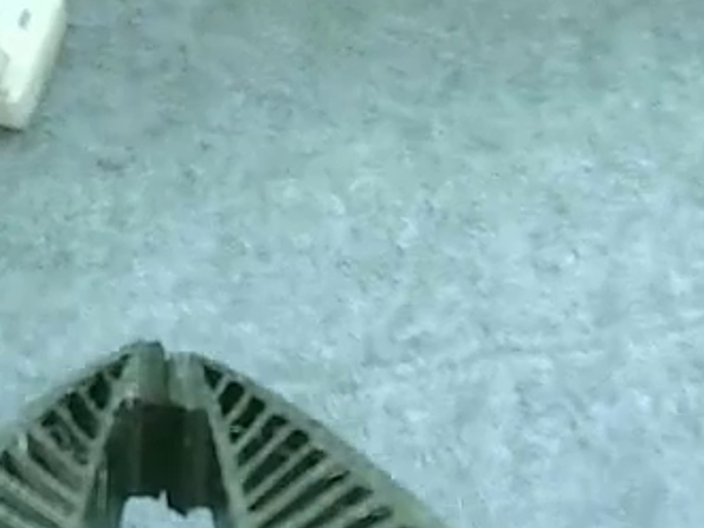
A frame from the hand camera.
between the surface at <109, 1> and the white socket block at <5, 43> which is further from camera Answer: surface at <109, 1>
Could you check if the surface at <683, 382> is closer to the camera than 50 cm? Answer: Yes
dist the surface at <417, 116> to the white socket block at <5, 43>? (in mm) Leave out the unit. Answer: 145
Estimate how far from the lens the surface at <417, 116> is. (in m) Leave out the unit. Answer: 0.346
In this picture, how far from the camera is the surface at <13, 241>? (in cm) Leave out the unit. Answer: 29.7
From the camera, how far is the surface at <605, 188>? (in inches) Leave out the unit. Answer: 13.8
